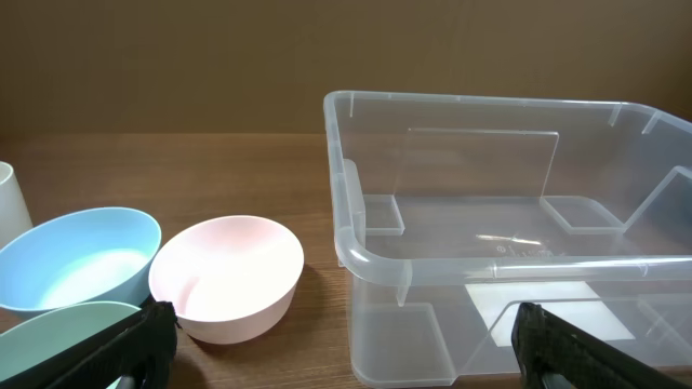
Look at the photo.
Relative to the gripper, how far over to the left or right is the light blue bowl at column 78, row 259? Reply in plain English.
Answer: Taken left-right from the claw, the light blue bowl at column 78, row 259 is located 0.253m left.
which way to nudge the arm for the pink bowl at column 227, row 266, left or right
Reply in plain English.
Answer: With the gripper as reference, the pink bowl at column 227, row 266 sits to the left.
Measure how far the container at column 513, row 199 is from the gripper's fingertips. Reply in plain English.
Answer: The straight-line distance between the gripper tips and the container at column 513, row 199 is 0.429m.
Looking at this photo, what's the depth of the light blue bowl at column 78, row 259? Reply in plain English.
Answer: The range from the camera to the light blue bowl at column 78, row 259 is 0.327m.
